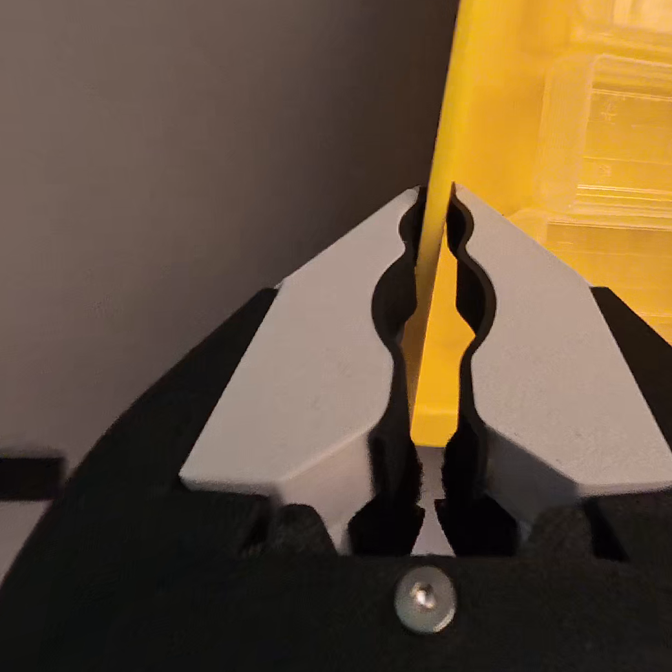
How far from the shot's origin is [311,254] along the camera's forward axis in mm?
222

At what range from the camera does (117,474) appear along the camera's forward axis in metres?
0.077

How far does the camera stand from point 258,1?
18.7 centimetres

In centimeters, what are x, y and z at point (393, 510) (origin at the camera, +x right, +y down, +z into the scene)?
(3.1, 7.5, 25.5)

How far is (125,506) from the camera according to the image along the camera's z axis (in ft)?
0.241

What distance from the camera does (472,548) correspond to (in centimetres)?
25.8

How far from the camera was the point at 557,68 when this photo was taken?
0.181 m

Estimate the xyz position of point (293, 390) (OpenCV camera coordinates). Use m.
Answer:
(-0.005, 0.007, 0.082)

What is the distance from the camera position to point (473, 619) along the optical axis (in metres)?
0.053

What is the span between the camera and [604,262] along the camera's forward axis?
0.213 metres

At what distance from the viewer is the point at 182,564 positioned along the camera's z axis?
0.067 m
